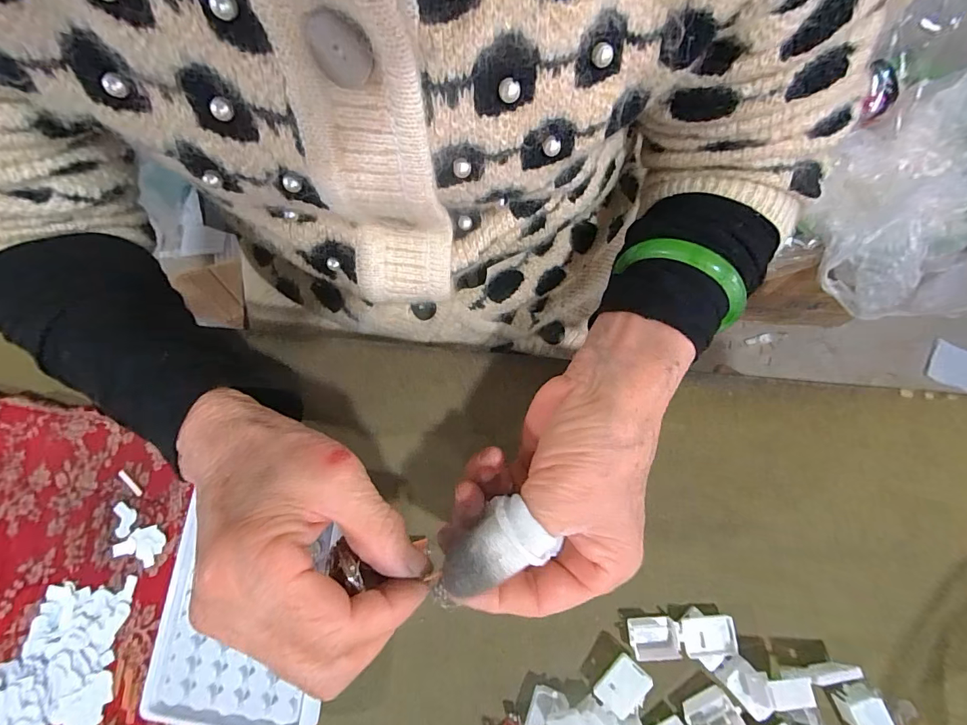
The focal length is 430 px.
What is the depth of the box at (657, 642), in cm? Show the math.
Edge pixels: (628, 640), (680, 640)
True size ≈ 2.9 cm
Size in pixels = 680 - 628 = 52 px
Depth = focal length · true size / size in pixels = 430 · 2.9 / 52 = 24.0 cm
